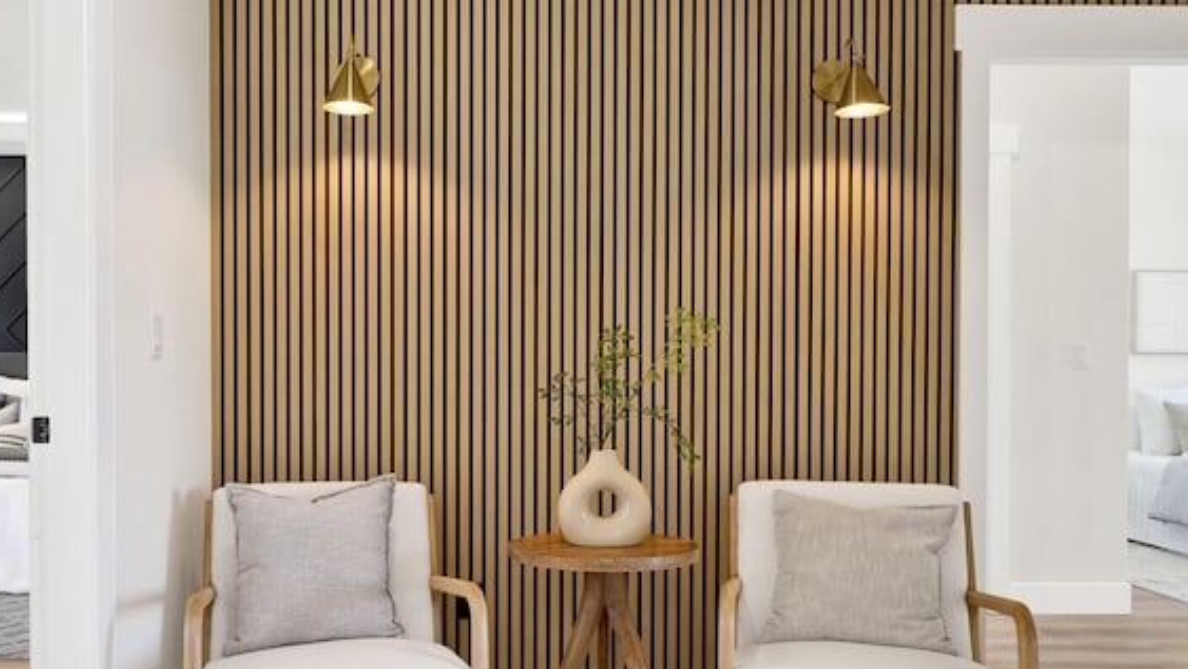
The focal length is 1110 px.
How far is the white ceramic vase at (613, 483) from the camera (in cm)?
304.1
